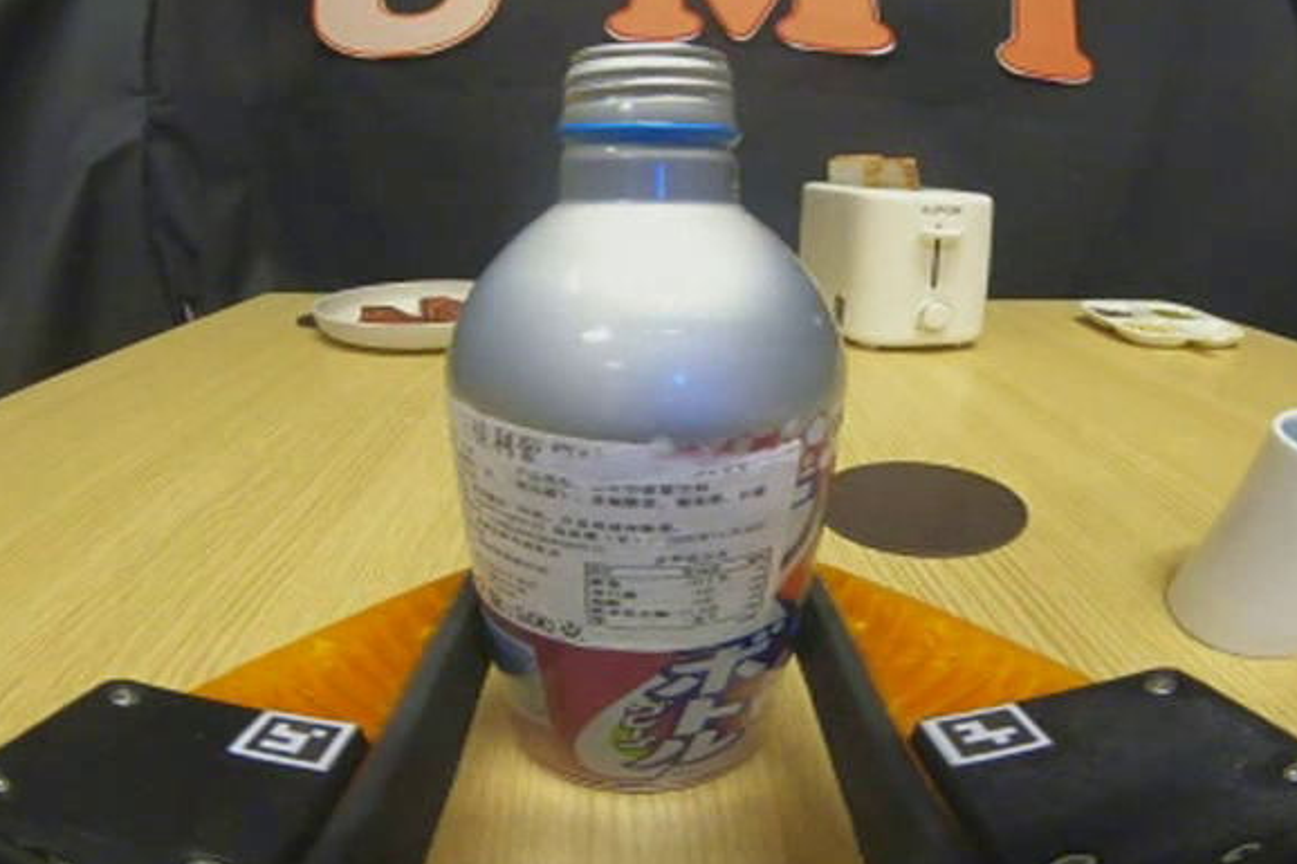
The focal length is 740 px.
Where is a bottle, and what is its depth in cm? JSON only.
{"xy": [647, 342], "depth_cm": 9.5}
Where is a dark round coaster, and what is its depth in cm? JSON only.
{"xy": [925, 510], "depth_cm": 25.5}
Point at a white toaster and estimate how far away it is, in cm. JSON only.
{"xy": [896, 241], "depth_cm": 49.8}
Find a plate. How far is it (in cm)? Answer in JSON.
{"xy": [407, 331], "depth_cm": 49.6}
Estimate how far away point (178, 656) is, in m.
0.160
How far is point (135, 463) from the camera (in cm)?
29.7
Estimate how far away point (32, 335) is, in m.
0.637
